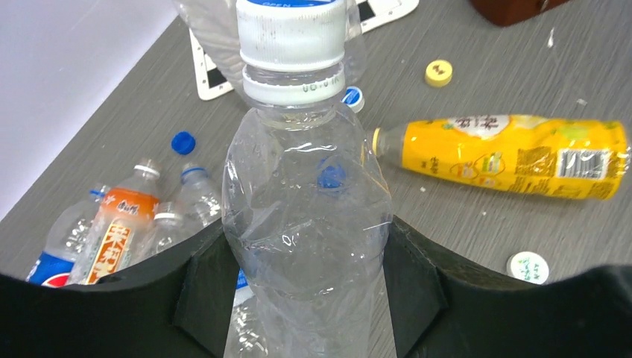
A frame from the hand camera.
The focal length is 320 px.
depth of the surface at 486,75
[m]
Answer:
0.368 metres.
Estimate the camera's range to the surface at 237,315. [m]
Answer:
0.292 metres.
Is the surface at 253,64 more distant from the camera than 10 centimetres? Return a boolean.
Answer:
False
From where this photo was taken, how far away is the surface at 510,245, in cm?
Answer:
29.8 centimetres.
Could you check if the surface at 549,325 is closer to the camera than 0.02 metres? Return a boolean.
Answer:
False
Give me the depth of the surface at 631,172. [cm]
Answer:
29.5 centimetres.
